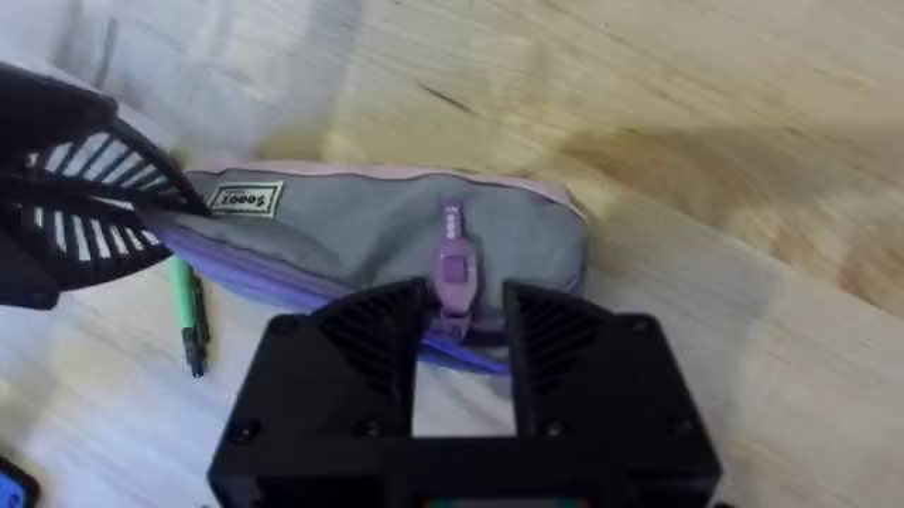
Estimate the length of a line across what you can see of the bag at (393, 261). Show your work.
Actual span: about 18.7 cm
Edge pixels: (153, 232), (579, 284)
Span in the image = sqrt((579 - 153)^2 + (284 - 232)^2) = 429 px
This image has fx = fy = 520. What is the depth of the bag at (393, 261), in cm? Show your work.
Depth = focal length * actual span / span in the image = 520 * 18.7 / 429 = 22.7 cm
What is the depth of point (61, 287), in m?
0.21
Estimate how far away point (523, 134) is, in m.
0.28
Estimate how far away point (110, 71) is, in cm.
32.5
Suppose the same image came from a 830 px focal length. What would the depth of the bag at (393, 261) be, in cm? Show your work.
Depth = focal length * actual span / span in the image = 830 * 18.7 / 429 = 36.2 cm
